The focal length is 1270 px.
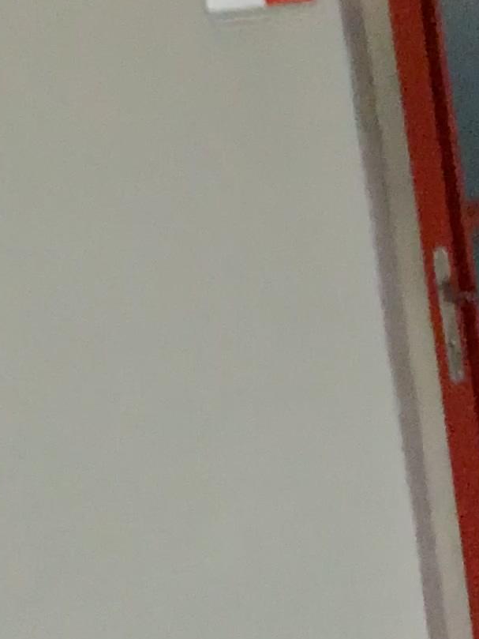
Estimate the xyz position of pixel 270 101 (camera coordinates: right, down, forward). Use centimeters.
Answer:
(4, -29, 166)

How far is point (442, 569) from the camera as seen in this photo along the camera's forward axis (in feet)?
6.33

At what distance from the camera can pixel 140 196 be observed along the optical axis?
151cm

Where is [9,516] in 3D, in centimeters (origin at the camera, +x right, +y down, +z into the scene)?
(-24, 21, 140)

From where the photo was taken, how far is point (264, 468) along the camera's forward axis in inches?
66.6

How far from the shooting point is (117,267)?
1.49 meters

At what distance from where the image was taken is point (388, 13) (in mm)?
1839

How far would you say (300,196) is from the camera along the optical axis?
67.5 inches

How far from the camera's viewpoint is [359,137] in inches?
70.3

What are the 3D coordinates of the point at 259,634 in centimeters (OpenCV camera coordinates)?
(3, 40, 170)

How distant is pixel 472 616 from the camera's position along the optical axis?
2.01 m

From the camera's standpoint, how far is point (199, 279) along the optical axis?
1.59 m
